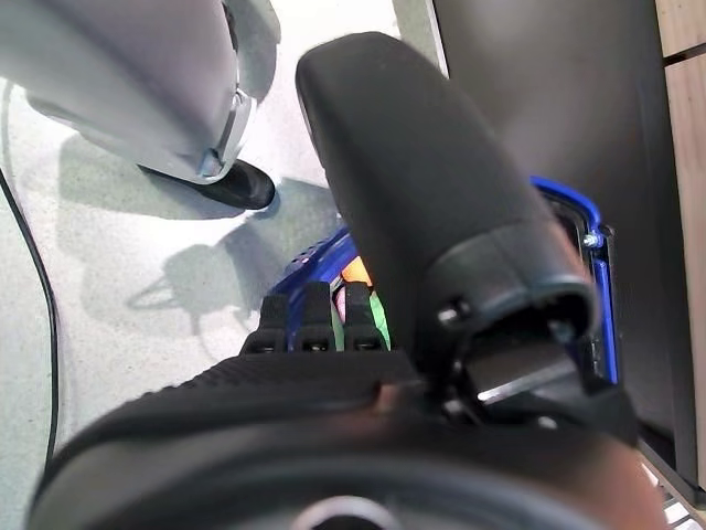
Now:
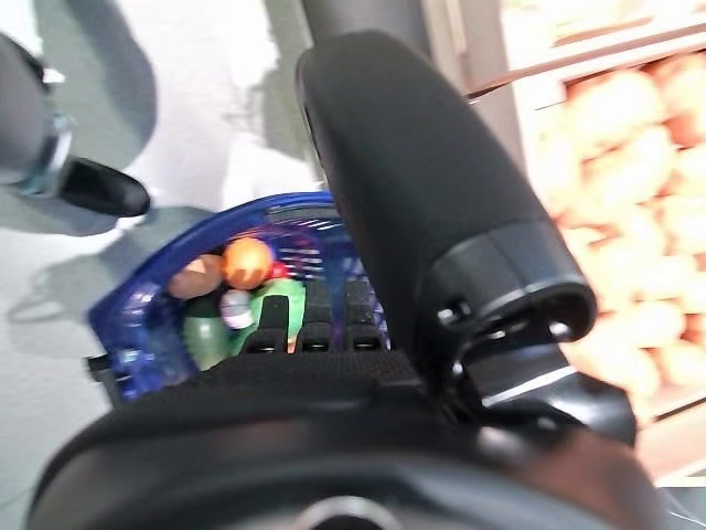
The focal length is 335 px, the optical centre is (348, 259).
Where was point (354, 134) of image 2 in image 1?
on the gripper
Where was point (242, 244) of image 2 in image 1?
hidden
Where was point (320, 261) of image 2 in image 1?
hidden
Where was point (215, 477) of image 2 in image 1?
on the gripper
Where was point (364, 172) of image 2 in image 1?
on the gripper
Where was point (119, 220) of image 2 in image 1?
[245, 211]
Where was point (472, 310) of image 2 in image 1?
on the gripper
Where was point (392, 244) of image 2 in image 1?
on the gripper
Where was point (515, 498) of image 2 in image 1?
on the gripper
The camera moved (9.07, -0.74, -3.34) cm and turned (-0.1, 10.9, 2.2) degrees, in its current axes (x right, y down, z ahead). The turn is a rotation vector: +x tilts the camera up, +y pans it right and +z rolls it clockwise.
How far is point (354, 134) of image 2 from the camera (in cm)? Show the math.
Same point in image 1: it moves with the camera, so can't triangulate
Estimated depth ≈ 7.1 cm
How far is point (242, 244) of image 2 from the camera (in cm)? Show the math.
Same point in image 1: hidden, so can't triangulate
Estimated depth ≈ 49.8 cm
